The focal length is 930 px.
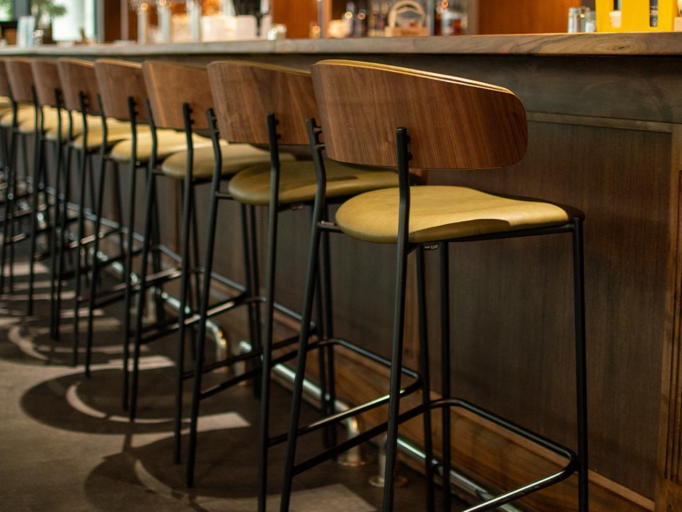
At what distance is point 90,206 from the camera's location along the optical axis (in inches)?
188

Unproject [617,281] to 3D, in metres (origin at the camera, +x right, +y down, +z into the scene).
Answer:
(0.52, 0.05, 1.75)

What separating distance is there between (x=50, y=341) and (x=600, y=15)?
2251mm

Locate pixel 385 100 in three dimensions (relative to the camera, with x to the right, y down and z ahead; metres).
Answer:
(0.07, -0.23, 1.40)

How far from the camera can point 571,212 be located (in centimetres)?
158

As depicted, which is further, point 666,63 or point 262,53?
point 262,53

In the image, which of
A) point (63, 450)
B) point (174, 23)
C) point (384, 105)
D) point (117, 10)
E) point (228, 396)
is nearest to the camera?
point (384, 105)

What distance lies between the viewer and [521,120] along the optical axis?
1394mm

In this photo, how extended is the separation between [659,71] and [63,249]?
2392 millimetres

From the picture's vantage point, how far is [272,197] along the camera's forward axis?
1886mm

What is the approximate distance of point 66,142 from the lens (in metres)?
3.41

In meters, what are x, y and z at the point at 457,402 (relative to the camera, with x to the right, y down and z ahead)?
(0.22, 0.28, 1.78)

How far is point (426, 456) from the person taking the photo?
1949 mm

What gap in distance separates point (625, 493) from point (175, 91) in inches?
52.9

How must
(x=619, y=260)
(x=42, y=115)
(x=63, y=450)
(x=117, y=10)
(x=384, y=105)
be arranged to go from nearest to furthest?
(x=384, y=105) < (x=619, y=260) < (x=63, y=450) < (x=42, y=115) < (x=117, y=10)

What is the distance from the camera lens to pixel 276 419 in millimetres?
2625

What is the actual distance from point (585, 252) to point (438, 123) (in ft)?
1.88

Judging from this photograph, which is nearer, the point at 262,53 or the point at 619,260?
the point at 619,260

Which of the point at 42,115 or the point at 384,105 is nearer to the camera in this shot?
the point at 384,105

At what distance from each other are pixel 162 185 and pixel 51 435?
159 centimetres

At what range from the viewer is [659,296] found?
1.67 metres

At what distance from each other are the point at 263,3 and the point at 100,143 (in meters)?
1.90

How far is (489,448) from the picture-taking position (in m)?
2.11
